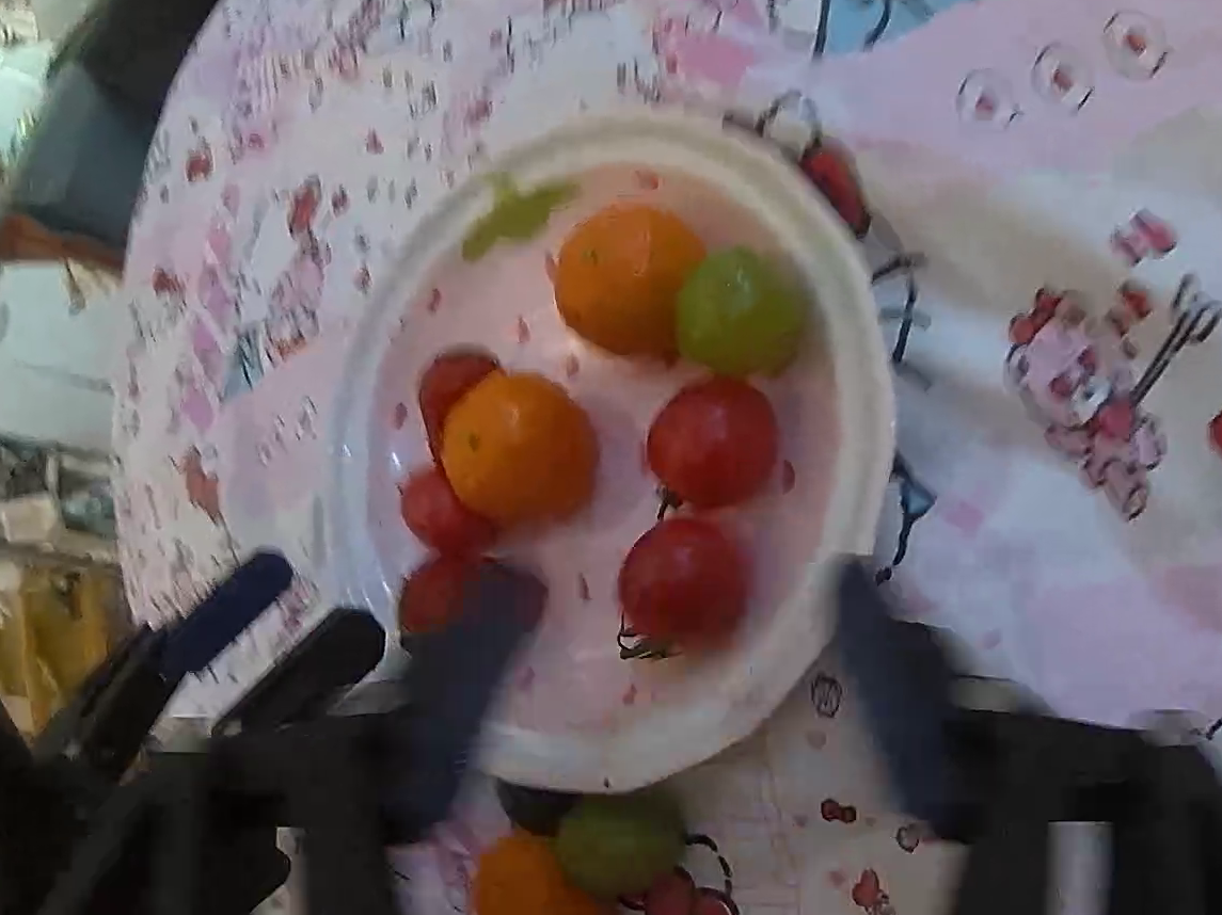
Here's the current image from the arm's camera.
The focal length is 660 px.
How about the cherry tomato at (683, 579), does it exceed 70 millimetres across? no
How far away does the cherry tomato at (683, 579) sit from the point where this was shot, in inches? Looks like 5.9 inches.
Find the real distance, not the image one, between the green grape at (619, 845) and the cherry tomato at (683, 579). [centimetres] The distance is about 7.6 centimetres.
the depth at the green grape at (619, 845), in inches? Close to 5.6 inches.
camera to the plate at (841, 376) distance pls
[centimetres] The camera is 14.6 centimetres from the plate at (841, 376).
